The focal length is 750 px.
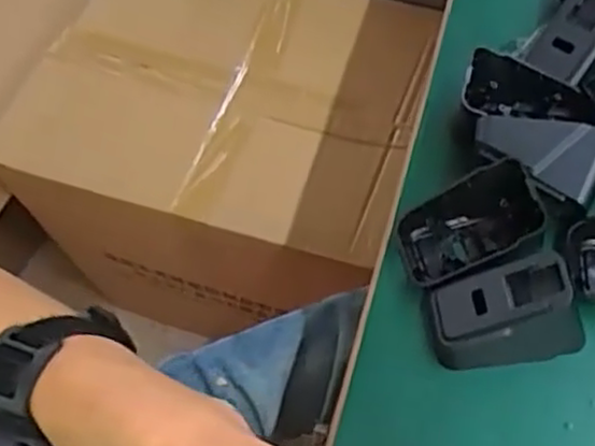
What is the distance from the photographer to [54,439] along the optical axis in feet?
1.02

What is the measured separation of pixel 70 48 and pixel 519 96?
27.49 inches

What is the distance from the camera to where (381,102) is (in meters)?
0.82

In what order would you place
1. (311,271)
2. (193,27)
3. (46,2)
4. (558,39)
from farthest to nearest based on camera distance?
(46,2) → (193,27) → (311,271) → (558,39)

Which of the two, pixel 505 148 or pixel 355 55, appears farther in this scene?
pixel 355 55

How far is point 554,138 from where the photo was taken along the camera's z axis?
0.34 m

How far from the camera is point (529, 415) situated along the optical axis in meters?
0.32

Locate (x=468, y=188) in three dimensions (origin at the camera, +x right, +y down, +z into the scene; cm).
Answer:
(8.2, -1.7, 35.3)

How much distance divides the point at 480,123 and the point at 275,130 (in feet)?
1.62

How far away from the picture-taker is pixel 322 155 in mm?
820

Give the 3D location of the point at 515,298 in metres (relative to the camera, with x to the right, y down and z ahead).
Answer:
(0.096, 0.033, 0.320)

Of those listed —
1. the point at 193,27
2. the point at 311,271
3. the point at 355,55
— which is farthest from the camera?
the point at 193,27

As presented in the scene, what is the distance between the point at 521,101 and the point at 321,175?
0.43 meters

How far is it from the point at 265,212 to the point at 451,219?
432mm

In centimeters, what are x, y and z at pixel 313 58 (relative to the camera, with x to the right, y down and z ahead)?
(2.1, -20.1, 92.1)

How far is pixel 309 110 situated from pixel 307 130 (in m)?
0.04

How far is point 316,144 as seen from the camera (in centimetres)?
82.7

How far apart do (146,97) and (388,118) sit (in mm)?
294

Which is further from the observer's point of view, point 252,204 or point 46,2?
point 46,2

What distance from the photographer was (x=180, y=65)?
2.988 ft

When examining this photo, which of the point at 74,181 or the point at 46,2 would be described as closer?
the point at 74,181

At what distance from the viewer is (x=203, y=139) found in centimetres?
85.5

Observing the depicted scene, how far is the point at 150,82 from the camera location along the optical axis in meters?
0.91
